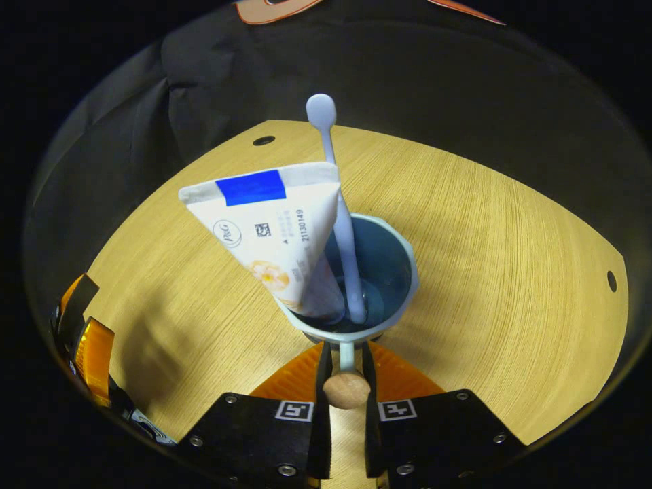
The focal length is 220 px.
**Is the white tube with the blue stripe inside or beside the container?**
Inside

**How far does the wooden desktop at (504,272) lie from the point of view of this shot?**
Roughly 227 mm.

**how much further back is the surface at (181,291) compared to the surface at (371,365)**
Roughly 161 mm.

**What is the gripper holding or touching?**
The cup's handle

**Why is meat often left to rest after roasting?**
Resting lets the juices settle back through the meat so that fewer run out when it is cut.

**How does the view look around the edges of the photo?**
The corners are black and the scene is curved, as if seen through a wide fisheye lens.

**Estimate the true distance between the wooden desktop at (504,272) and the pale blue cup at (405,261).**
Roughly 234 mm.

